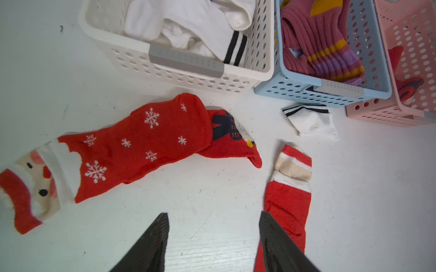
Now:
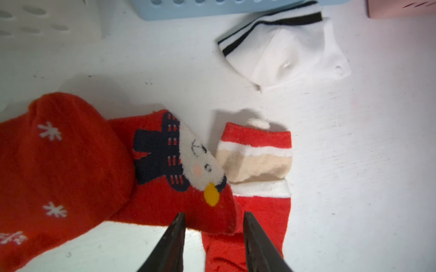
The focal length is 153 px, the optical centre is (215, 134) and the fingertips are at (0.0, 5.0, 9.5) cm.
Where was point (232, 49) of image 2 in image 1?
[290, 114]
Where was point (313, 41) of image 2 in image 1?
[325, 120]
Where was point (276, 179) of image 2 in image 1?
[304, 181]
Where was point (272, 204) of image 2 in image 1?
[302, 194]
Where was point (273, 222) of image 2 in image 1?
[301, 208]
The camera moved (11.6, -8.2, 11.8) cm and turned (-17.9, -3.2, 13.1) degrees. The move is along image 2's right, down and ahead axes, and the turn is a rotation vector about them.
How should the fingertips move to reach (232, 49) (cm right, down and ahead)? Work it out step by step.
Same point in image 1: (290, 114)
Lens distortion: small
Without the rotation = (290, 114) rotated by (17.9, 3.2, -13.1) degrees = (297, 39)
Parallax in x = 297 - 232 = 65 px
Pixels from centre = 297 - 215 = 82 px
Depth = (focal length · move right - pixels from centre · move ahead) / parallax = (153 · 11.6 - 82 · 11.8) / 65 = (1774.8 - 967.6) / 65 = 807.2 / 65 = 12.4 cm
Right of the camera ≈ 1.4 cm
Down from the camera ≈ -6.5 cm
From the fingertips = (right, down, depth) - fingertips = (1.4, -6.5, 12.4) - (0.0, 5.0, 9.5) = (1.4, -11.5, 2.9) cm
If I closed now, would that point be between the fingertips? no
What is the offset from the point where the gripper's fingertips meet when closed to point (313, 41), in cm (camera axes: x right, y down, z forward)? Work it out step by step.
Same point in image 1: (325, 120)
Lens distortion: small
Without the rotation = (325, 120) rotated by (17.9, 3.2, -13.1) degrees = (339, 36)
Parallax in x = 339 - 313 = 26 px
Pixels from centre = 339 - 215 = 124 px
Depth = (focal length · move right - pixels from centre · move ahead) / parallax = (153 · 11.6 - 124 · 11.8) / 26 = (1774.8 - 1463.2) / 26 = 311.6 / 26 = 12.0 cm
Right of the camera ≈ 7.7 cm
Down from the camera ≈ -6.8 cm
From the fingertips = (right, down, depth) - fingertips = (7.7, -6.8, 12.0) - (0.0, 5.0, 9.5) = (7.7, -11.8, 2.5) cm
If I closed now, would that point be between the fingertips? no
